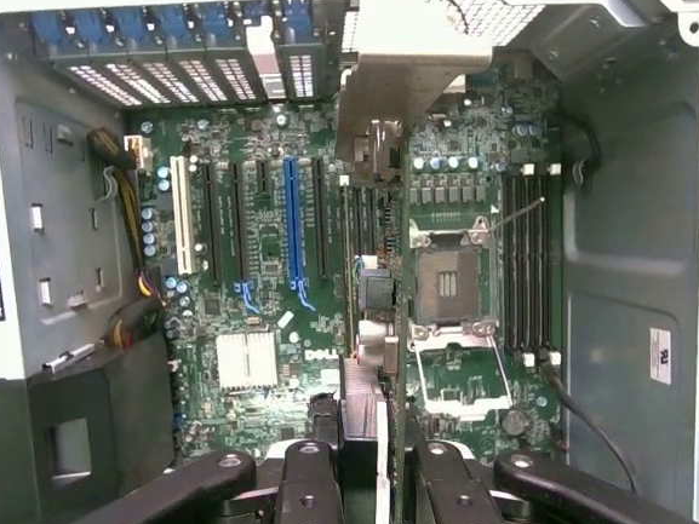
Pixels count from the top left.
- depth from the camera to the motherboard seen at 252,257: 14.3 inches.
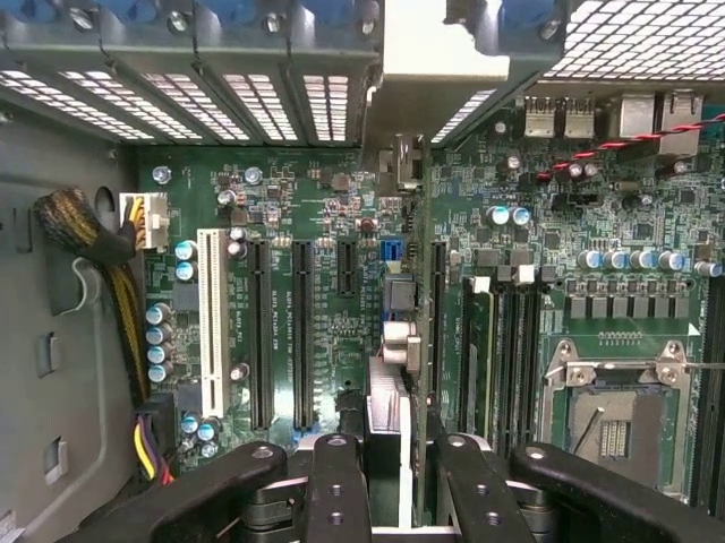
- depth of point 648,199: 8.0 inches.
